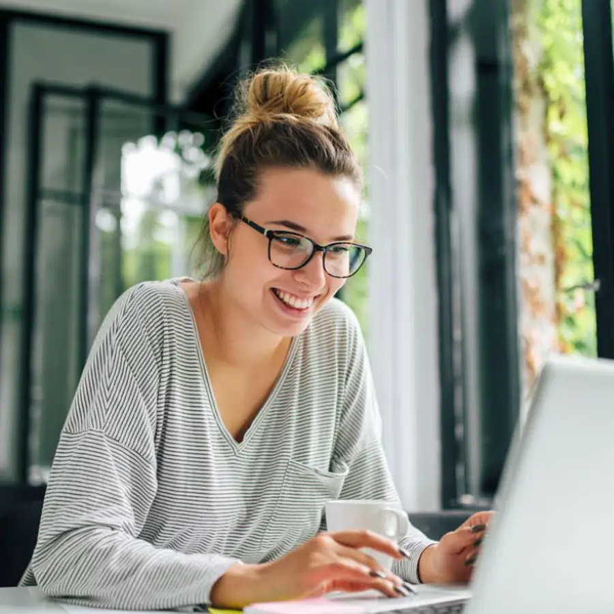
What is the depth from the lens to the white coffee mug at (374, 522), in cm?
91.7
